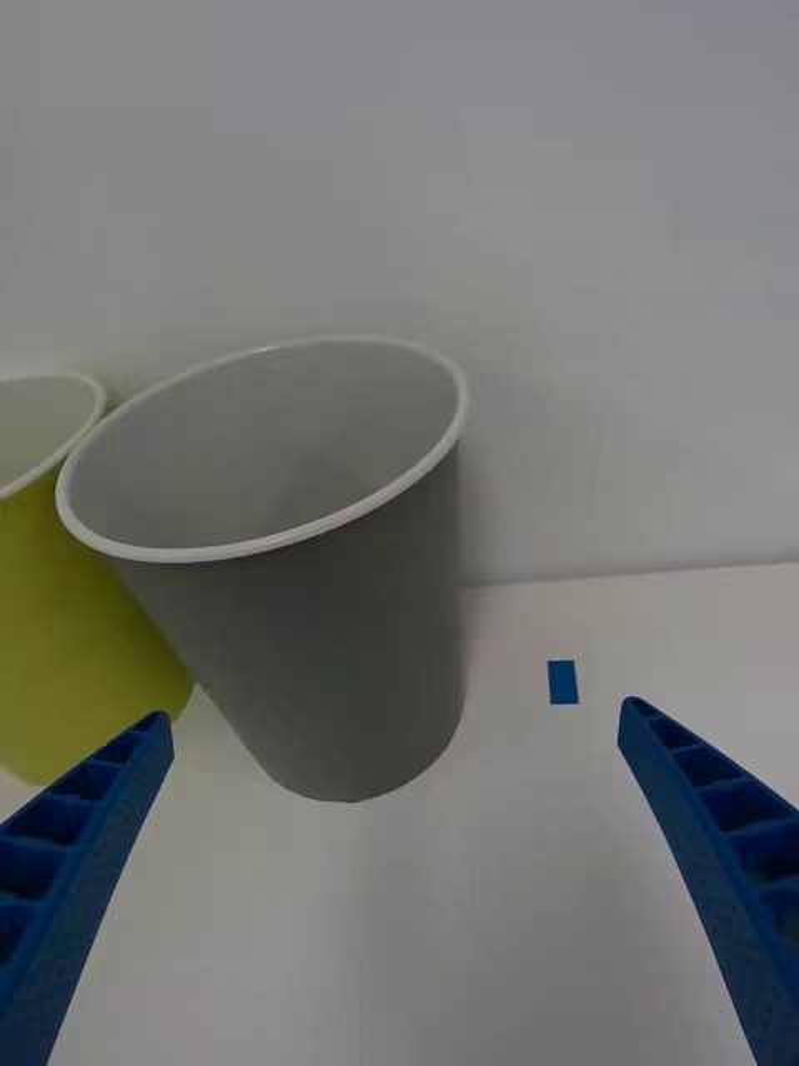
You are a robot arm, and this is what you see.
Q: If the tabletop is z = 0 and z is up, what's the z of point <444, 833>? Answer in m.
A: Approx. 0.000 m.
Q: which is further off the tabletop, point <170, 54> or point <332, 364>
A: Point <170, 54>.
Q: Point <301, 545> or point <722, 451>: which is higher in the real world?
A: Point <301, 545>.
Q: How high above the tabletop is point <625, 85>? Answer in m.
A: Approx. 0.342 m.
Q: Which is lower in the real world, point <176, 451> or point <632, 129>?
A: Point <176, 451>.
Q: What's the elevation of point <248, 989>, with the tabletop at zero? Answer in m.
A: Approx. 0.000 m.
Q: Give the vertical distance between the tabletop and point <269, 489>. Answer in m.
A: Approx. 0.148 m.
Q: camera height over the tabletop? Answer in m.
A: Approx. 0.378 m.
